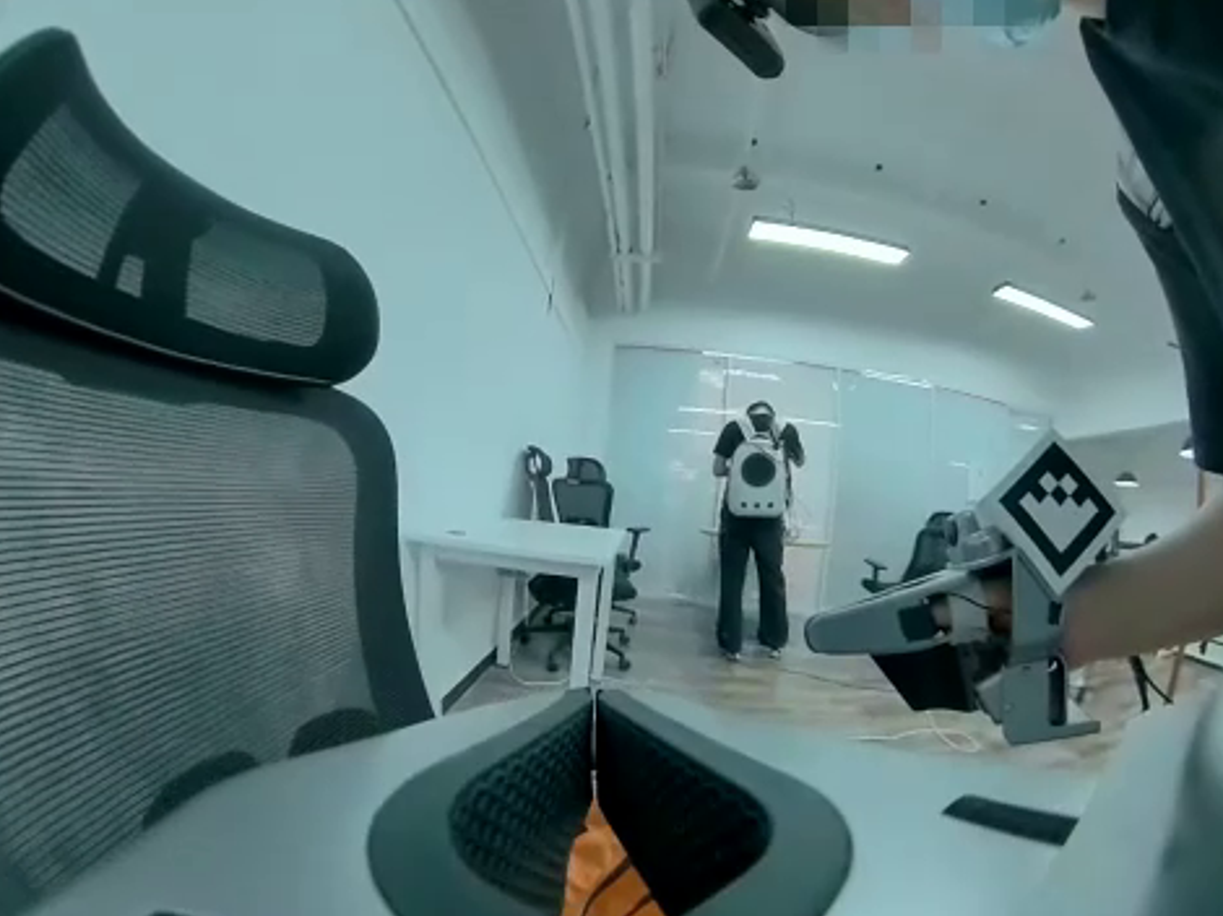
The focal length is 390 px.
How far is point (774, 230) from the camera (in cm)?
252.5
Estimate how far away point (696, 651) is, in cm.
258.7
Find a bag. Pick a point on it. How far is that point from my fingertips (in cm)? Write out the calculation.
Where the fingertips would meet: at (623, 684), depth ≈ 11.0 cm
Bag: at (761, 482), depth ≈ 219.1 cm
Ahead = object depth - fingertip depth = 219.1 - 11.0 = 208.1 cm
Right of the fingertips ≈ 95.2 cm
Down from the fingertips ≈ -18.1 cm
Total distance = √(ahead² + right² + down²) = √(208.1² + 95.2² + (-18.1)²) = 229.6 cm
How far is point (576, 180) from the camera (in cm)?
256.6
